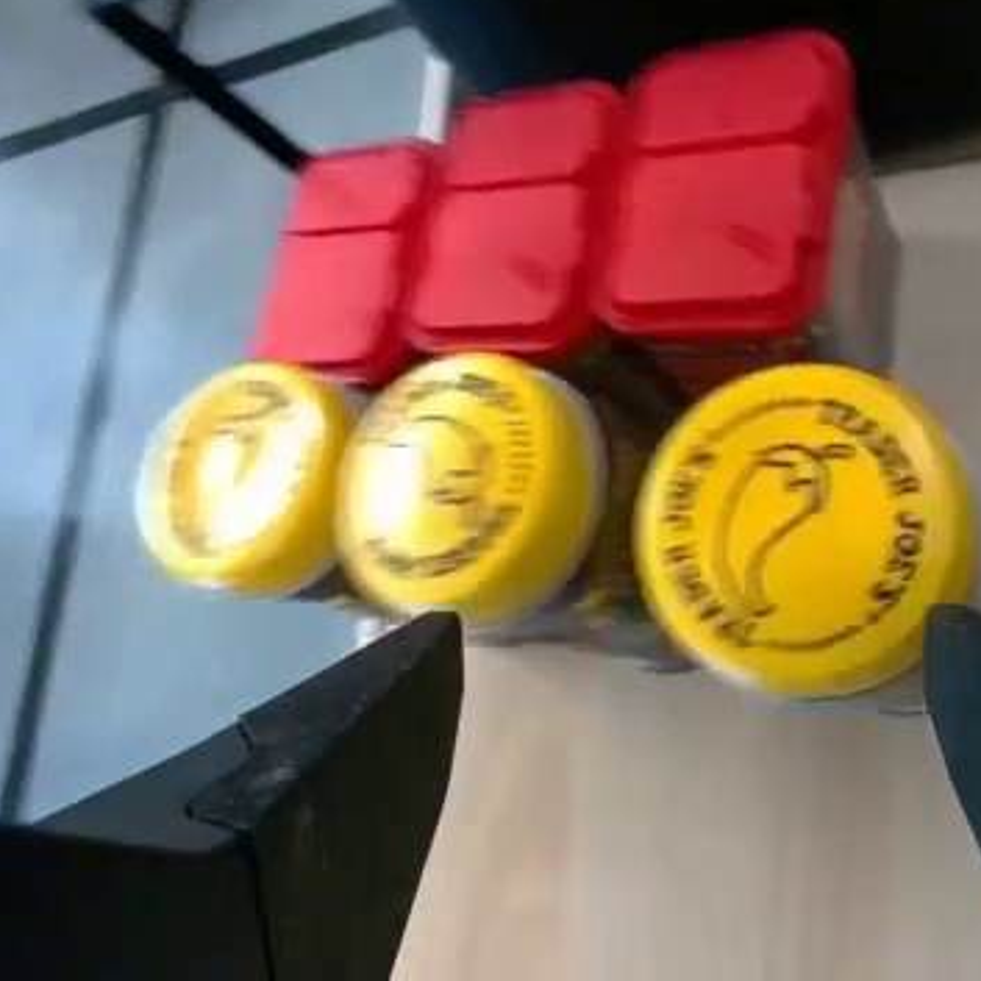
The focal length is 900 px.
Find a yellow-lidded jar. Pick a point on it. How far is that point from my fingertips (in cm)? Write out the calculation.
Where the fingertips would meet: pixel (701, 645), depth ≈ 11.0 cm
Yellow-lidded jar: pixel (807, 518), depth ≈ 12.8 cm
Forward = object depth - fingertip depth = 12.8 - 11.0 = 1.8 cm
Right of the fingertips ≈ 1.7 cm
Down from the fingertips ≈ -1.5 cm
Straight-line distance = √(forward² + right² + down²) = √(1.8² + 1.7² + (-1.5)²) = 2.9 cm
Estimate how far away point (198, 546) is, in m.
0.179
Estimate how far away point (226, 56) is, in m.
2.042
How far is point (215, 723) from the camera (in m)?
1.501
